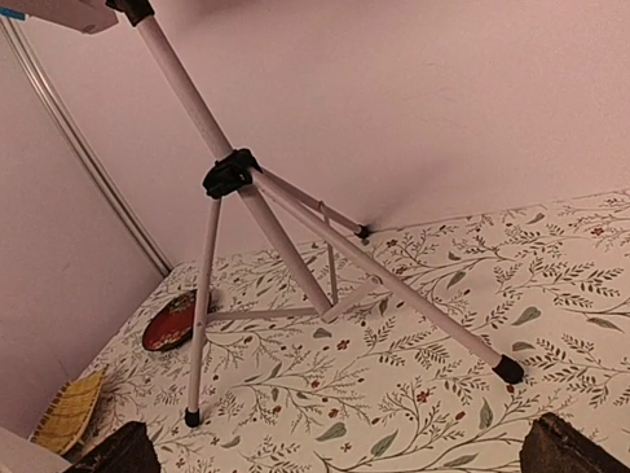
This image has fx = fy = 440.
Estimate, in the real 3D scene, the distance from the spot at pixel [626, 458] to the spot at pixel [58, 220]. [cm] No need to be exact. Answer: 105
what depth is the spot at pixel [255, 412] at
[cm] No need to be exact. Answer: 49
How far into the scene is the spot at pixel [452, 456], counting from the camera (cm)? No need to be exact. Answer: 32
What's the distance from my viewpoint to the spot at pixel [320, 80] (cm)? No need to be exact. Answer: 57
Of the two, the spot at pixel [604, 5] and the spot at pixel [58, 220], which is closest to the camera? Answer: spot at pixel [604, 5]
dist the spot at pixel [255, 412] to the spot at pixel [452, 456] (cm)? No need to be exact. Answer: 25
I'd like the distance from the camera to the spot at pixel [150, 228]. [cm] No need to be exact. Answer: 102
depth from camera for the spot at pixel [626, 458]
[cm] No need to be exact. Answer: 24
